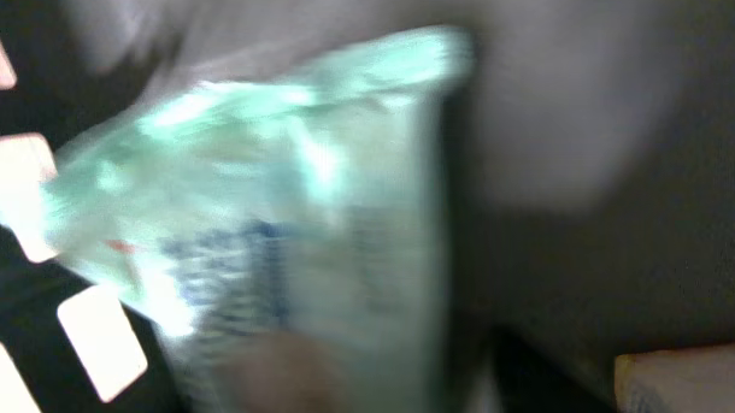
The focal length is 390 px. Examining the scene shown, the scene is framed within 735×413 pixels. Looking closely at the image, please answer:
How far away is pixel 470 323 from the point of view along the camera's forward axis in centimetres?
9.0

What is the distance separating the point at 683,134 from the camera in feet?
0.248

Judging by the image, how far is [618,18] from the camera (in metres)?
0.072

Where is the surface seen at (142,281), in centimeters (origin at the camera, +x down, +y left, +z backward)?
(1.5, 4.4, -7.7)

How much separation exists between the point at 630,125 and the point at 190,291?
0.306 ft

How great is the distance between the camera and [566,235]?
0.279ft

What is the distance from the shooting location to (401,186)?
7.9 centimetres

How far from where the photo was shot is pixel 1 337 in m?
0.070

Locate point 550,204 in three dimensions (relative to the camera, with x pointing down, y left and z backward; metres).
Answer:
(-0.001, -0.039, -0.084)

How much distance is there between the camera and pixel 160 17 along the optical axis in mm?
89

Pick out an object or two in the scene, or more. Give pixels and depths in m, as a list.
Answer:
- pale green packet (306, 218): 0.076 m

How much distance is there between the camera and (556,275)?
88mm

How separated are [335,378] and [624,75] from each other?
0.084 m

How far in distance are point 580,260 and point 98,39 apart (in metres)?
0.122

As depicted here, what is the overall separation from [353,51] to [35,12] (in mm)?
71
